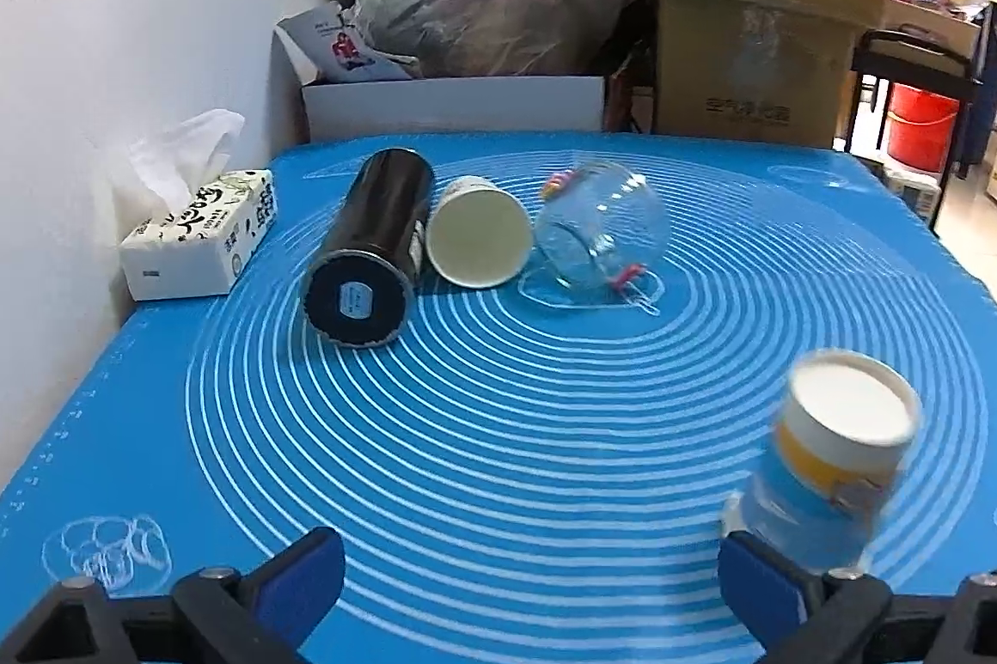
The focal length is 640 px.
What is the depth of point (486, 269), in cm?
42.5
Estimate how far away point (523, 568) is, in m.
0.261
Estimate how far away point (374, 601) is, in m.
0.247
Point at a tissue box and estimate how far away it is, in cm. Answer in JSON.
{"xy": [202, 232], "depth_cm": 40.3}
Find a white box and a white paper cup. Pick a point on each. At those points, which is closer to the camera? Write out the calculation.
White box: at (446, 104), depth ≈ 68.7 cm
White paper cup: at (479, 229), depth ≈ 41.0 cm
Depths: 41.0 < 68.7
Answer: white paper cup
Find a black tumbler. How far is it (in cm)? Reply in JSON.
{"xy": [370, 248], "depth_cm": 34.7}
